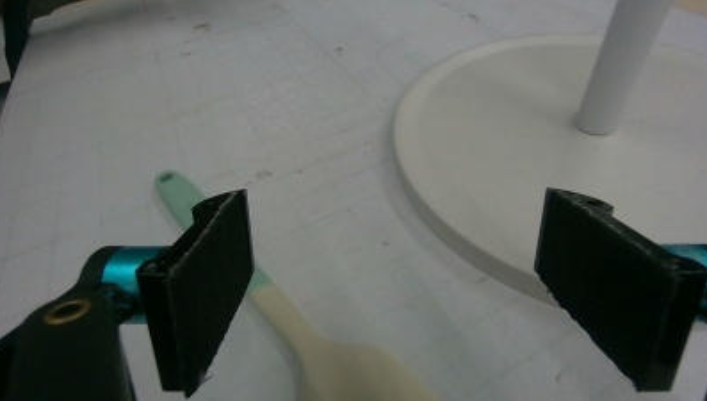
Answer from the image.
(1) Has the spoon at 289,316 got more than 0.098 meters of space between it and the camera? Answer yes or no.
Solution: Yes
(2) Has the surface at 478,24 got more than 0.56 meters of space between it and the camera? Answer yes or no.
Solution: No
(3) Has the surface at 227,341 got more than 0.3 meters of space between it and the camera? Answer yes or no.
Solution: No
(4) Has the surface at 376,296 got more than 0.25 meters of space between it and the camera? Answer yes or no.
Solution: No
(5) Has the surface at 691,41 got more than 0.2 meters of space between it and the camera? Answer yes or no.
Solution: Yes
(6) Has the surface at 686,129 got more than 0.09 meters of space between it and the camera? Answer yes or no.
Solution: Yes
